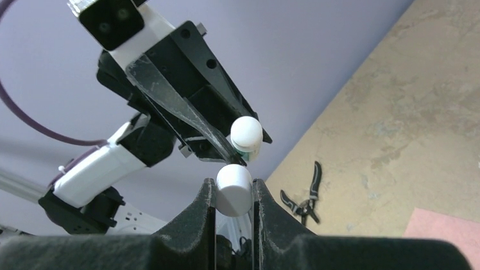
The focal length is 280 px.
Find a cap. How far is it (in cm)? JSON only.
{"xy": [234, 189], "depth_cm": 13.7}
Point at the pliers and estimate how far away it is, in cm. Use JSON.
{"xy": [315, 182], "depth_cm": 63.3}
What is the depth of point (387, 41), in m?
0.695
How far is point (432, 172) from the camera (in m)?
0.429
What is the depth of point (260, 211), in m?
0.115
